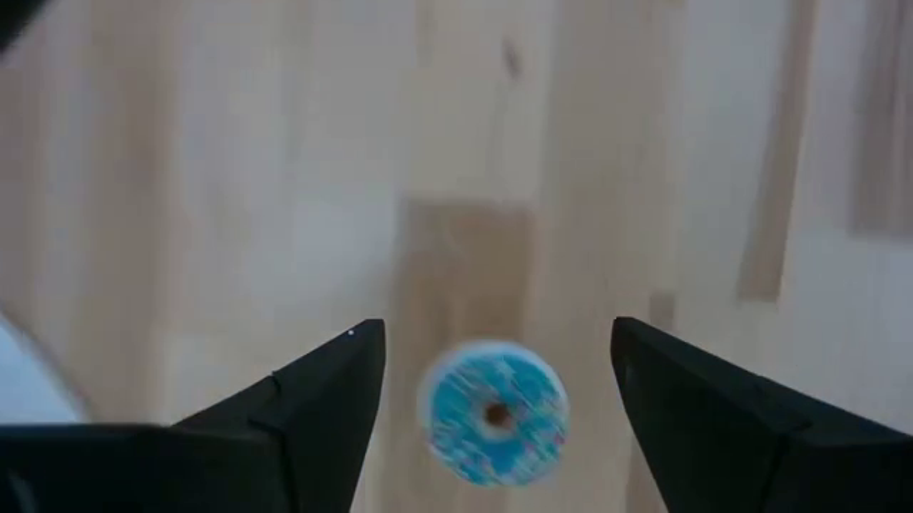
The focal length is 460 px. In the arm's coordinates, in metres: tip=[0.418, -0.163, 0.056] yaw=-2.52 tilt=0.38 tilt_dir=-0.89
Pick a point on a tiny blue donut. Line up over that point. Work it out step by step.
Tiny blue donut: pixel (495, 413)
Where the gripper would land: (492, 320)
Gap right in the image ≈ 0.000 m
Gap up in the image ≈ -0.029 m
Image right, in the arm's axes = (cos(yaw), sin(yaw)) = (cos(-2.52), sin(-2.52)) = (-0.813, -0.582)
Image up, in the arm's axes = (-sin(yaw), cos(yaw)) = (0.582, -0.813)
Move = gap right * image right + gap up * image up = 0.000 * (-0.813, -0.582) + (-0.029) * (0.582, -0.813) = (-0.017, 0.024) m
New position = tip + move = (0.418, -0.163) + (-0.017, 0.024) = (0.401, -0.139) m
Length of the move = sqrt((-0.017)^2 + 0.024^2) = 0.029 m
Lined up already (within 0.02 m)? 0.029 >= 0.02, so no
